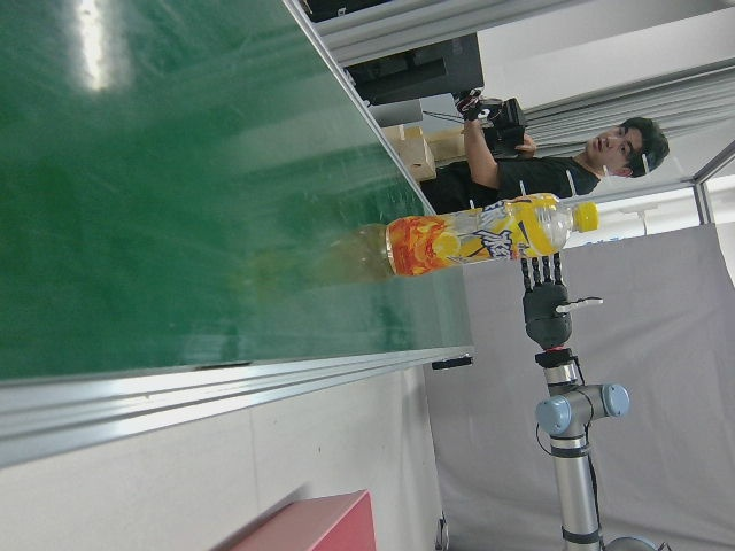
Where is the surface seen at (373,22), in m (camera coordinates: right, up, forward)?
(0.006, 0.291, 0.608)

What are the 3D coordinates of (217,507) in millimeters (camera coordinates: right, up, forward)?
(-156, -240, 546)

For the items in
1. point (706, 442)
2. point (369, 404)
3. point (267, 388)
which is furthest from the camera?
point (706, 442)

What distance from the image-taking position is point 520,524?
1608mm

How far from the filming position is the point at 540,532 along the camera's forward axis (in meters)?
1.590

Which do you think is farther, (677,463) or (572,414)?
(677,463)

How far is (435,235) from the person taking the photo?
57.2 centimetres

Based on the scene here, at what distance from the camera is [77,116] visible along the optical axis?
0.159 m

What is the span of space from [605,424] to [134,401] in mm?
1653

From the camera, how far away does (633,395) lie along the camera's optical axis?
1.560 metres

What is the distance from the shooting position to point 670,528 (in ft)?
4.877

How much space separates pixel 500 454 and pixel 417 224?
4.177 ft

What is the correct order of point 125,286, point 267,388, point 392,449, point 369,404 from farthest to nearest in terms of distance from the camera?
point 392,449
point 369,404
point 267,388
point 125,286

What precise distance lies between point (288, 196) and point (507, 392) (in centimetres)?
148.0

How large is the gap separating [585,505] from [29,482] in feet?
3.606

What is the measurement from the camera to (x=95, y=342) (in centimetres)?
15.6

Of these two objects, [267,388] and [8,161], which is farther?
[267,388]

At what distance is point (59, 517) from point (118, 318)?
0.938ft

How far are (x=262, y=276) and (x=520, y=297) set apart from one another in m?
1.507

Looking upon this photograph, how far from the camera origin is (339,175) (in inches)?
16.99

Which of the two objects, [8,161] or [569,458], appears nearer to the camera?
[8,161]

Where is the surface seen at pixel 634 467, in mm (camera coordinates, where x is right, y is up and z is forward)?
(770, -559, 1534)

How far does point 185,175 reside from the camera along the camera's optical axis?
8.29 inches
